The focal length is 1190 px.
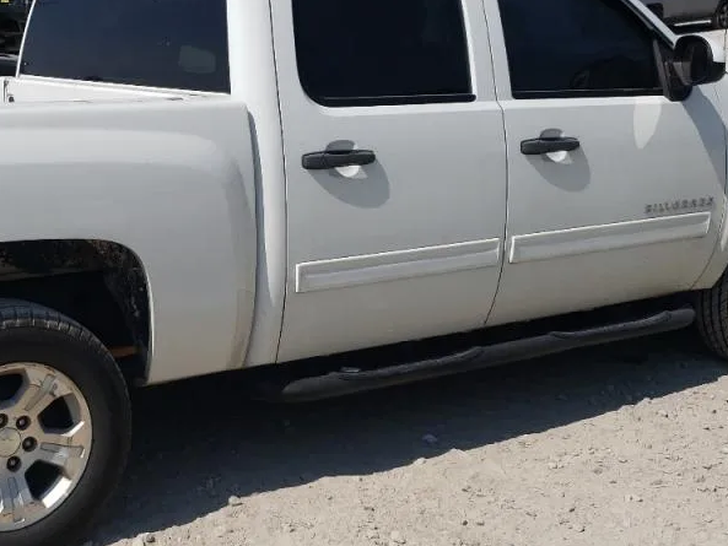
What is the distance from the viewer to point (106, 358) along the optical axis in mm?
3636

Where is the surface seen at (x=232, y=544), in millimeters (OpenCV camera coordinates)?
(-426, 882, 3842)

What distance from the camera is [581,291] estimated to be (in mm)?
4899

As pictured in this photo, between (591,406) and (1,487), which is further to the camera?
(591,406)

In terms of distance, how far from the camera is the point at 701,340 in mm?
5783

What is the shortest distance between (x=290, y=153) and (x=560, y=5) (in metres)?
1.52

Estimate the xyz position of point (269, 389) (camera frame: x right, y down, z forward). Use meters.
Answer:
(-0.33, 0.41, 4.17)

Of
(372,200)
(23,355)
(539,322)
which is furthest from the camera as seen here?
(539,322)

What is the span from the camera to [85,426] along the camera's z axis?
11.9ft

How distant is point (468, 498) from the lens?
425cm

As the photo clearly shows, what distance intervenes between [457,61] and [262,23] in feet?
2.77

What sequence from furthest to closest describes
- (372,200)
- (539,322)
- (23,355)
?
(539,322), (372,200), (23,355)

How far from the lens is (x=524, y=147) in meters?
4.51

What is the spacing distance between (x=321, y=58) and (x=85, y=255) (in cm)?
108

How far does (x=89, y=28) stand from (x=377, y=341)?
1.71 meters

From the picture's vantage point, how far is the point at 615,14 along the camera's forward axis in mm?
4998

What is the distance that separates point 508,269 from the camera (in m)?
4.57

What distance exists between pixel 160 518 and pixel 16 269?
1.03 metres

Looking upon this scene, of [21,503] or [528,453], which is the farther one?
[528,453]

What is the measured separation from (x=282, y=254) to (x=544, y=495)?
1289 mm

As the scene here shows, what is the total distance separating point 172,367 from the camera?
3.84 meters

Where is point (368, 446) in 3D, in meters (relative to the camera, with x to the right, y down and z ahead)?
(0.02, 0.68, 4.71)

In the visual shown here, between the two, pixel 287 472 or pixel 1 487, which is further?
pixel 287 472
